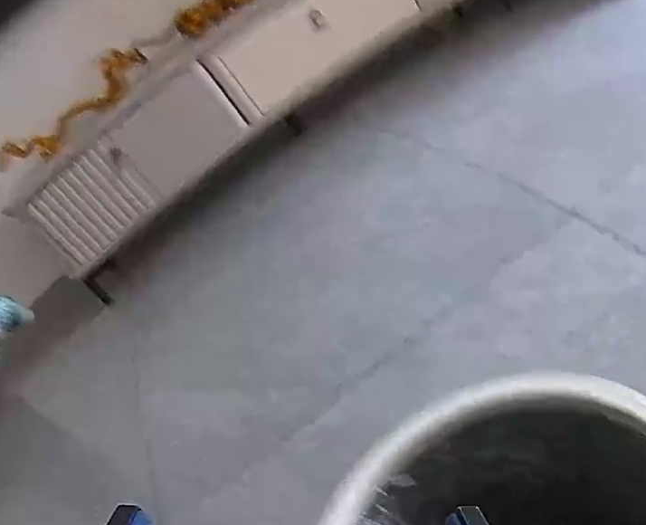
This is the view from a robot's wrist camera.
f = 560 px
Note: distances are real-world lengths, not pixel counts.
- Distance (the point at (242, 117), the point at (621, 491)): 133.3 cm
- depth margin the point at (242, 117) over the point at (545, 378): 113.6 cm
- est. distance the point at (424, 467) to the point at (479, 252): 56.2 cm
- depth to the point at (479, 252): 85.0 cm
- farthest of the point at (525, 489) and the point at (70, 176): the point at (70, 176)
